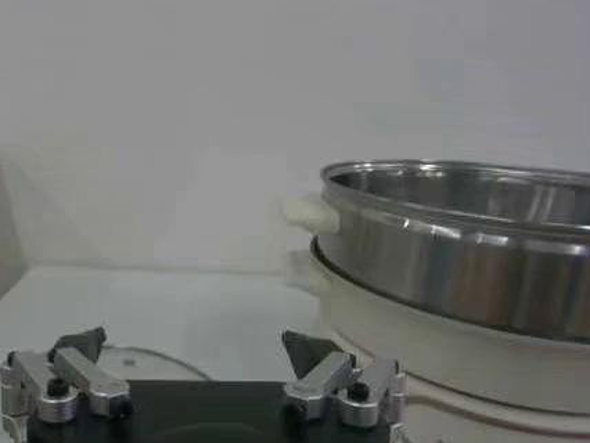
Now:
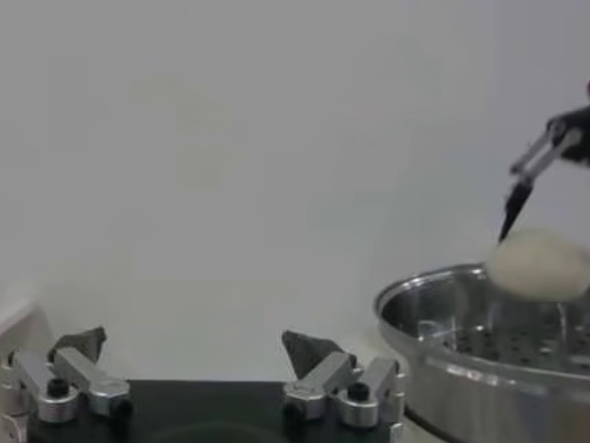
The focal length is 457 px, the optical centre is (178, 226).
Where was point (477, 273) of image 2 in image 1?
[425, 169]
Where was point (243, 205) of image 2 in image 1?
[216, 76]
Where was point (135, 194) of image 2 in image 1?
[107, 46]
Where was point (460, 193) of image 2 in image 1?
[431, 100]
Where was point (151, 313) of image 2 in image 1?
[107, 174]
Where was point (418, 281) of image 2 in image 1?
[370, 167]
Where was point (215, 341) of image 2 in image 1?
[166, 211]
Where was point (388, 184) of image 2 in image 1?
[364, 80]
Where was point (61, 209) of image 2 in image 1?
[28, 50]
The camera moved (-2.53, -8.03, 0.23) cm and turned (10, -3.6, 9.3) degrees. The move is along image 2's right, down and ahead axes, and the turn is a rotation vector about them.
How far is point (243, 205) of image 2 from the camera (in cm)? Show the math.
In image 1: (216, 76)
Lens distortion: small
With the camera's turn undone = (216, 76) rotated by (-10, 3.6, -9.3) degrees = (225, 153)
Parallax in y = 153 − 205 = -52 px
Pixels from centre = 153 − 226 = -73 px
Depth = (focal length × move down − pixels from centre × move ahead) / parallax = (457 × (-8.03) − (-73) × 0.23) / (-52) = (-3669.71 − (-16.79)) / (-52) = -3652.92 / (-52) = 70.2 cm
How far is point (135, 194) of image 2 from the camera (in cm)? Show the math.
In image 1: (107, 46)
Lens distortion: small
With the camera's turn undone = (107, 46) rotated by (-10, 3.6, -9.3) degrees = (119, 144)
Parallax in y = 144 − 194 = -50 px
Pixels from centre = 144 − 226 = -82 px
Depth = (focal length × move down − pixels from centre × move ahead) / parallax = (457 × (-8.03) − (-82) × 0.23) / (-50) = (-3669.71 − (-18.86)) / (-50) = -3650.85 / (-50) = 73.0 cm
